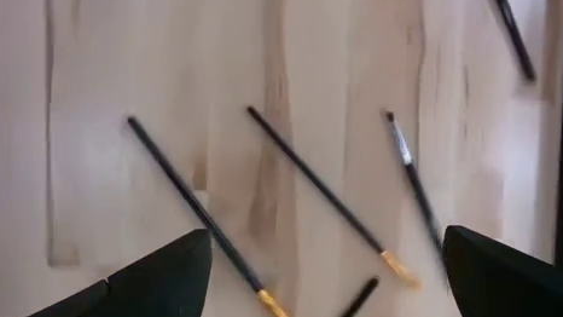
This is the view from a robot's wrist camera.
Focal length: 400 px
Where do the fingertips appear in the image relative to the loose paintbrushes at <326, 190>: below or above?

Below

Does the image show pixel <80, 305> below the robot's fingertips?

Yes

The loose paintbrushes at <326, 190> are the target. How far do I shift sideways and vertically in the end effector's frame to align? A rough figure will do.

1 cm right, 4 cm down

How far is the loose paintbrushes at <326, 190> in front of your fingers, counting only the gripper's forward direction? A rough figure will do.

About 15 cm

